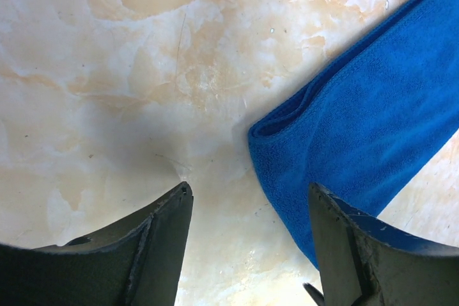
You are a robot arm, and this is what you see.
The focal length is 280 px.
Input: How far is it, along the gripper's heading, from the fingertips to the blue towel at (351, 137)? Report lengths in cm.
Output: 6.6 centimetres
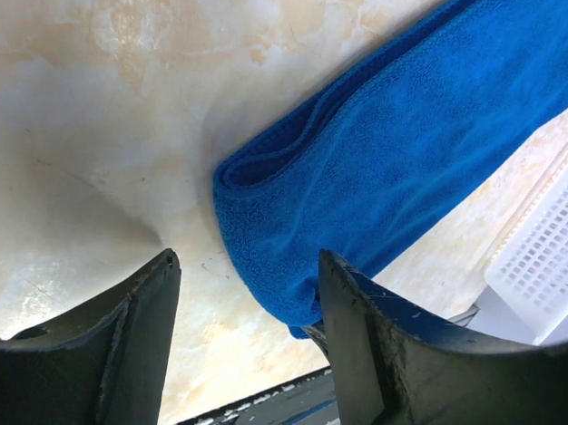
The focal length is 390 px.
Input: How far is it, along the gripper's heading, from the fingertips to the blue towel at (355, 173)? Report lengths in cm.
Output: 5.1 centimetres
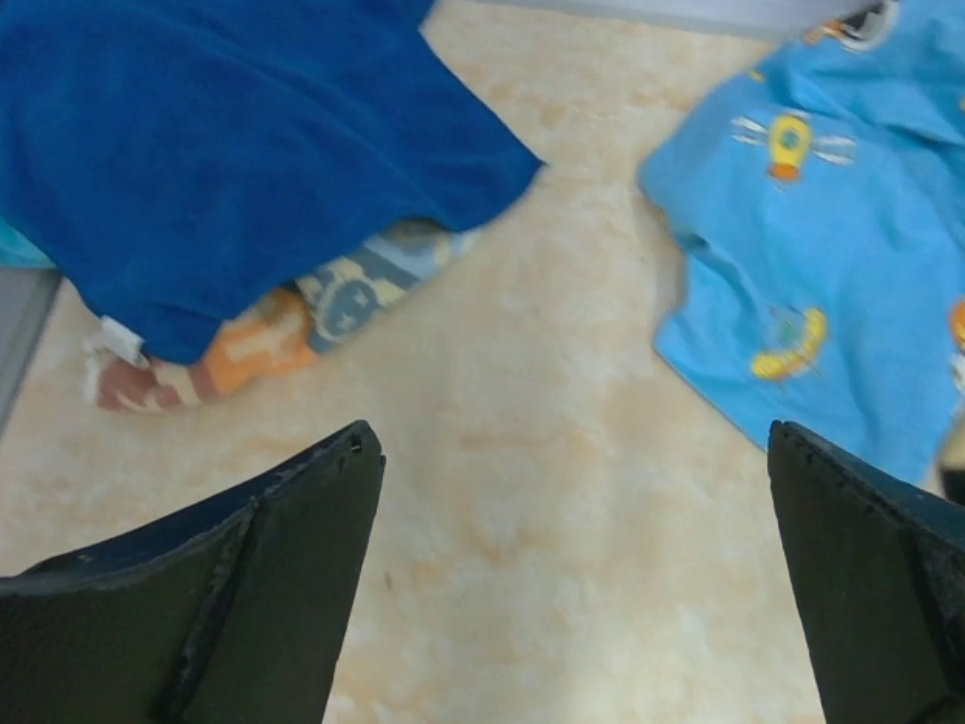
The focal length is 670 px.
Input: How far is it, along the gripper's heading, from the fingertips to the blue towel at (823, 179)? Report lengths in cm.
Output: 23.8 centimetres
